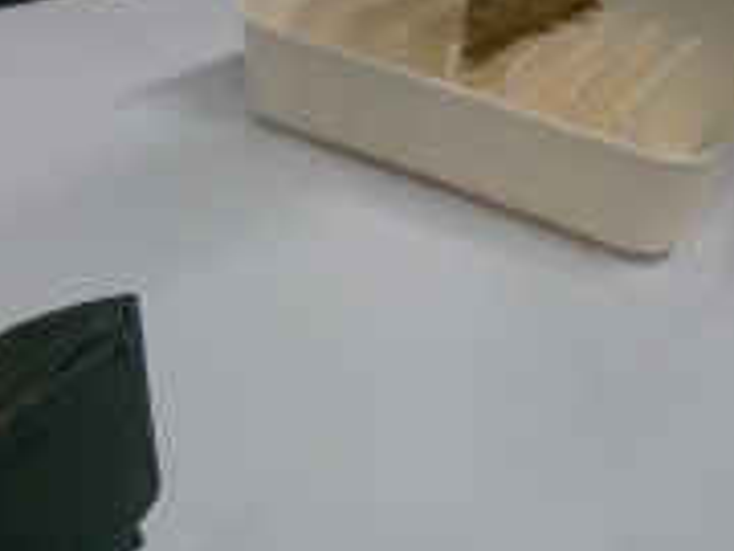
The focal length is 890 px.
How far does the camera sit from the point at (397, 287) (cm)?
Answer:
32.7 centimeters
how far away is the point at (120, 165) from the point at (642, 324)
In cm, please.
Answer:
22.1 centimeters
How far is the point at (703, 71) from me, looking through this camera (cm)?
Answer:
41.9 centimeters
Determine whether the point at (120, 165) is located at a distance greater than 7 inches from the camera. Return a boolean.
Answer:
True
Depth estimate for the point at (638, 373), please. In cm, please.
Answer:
29.5 centimeters
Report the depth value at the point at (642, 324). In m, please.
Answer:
0.321 meters
